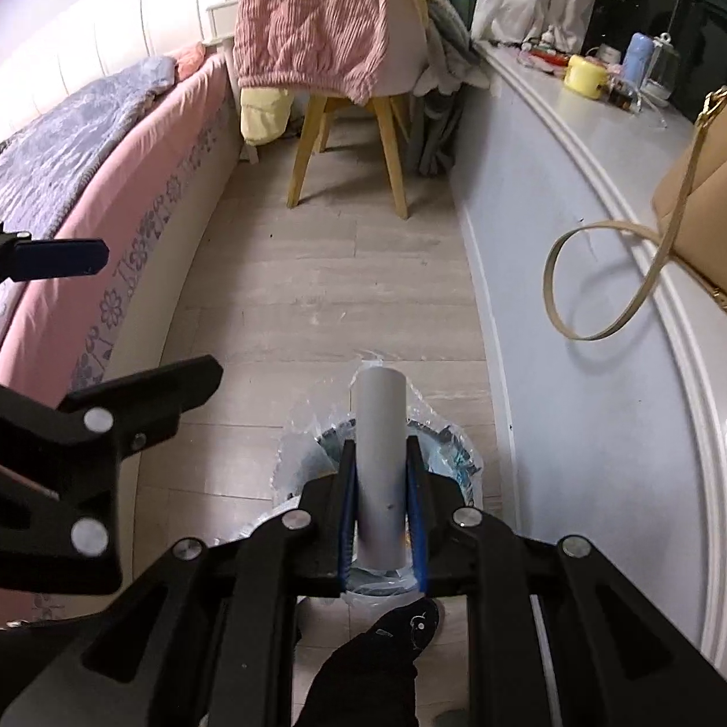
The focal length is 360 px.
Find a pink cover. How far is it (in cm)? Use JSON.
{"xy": [123, 188], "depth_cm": 54.2}
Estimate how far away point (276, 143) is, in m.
1.290
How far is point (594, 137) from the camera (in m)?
0.370
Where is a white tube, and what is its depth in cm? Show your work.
Location: (381, 386)
Endpoints: (357, 469), (405, 468)
Size in the image = sqrt((405 - 357)^2 + (469 - 468)^2) = 48 px
Actual size ≈ 1.4 cm
Distance = focal length * actual size / size in the image = 360 * 1.4 / 48 = 10.5 cm
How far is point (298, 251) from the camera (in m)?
1.002
